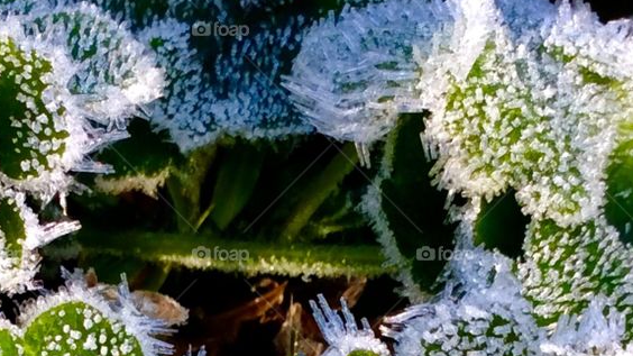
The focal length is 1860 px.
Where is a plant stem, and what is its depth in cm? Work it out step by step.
Pixel: (231, 255)
Edge pixels: (60, 244), (387, 264)
Apparent size = √((387 - 60)² + (264 - 244)²) = 328 px
Physical size ≈ 3.5 cm
Distance from the camera = focal length × physical size / apparent size = 1860 × 3.5 / 328 = 19.8 cm
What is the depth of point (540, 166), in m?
0.179
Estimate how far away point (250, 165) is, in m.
0.204
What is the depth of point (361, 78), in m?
0.180
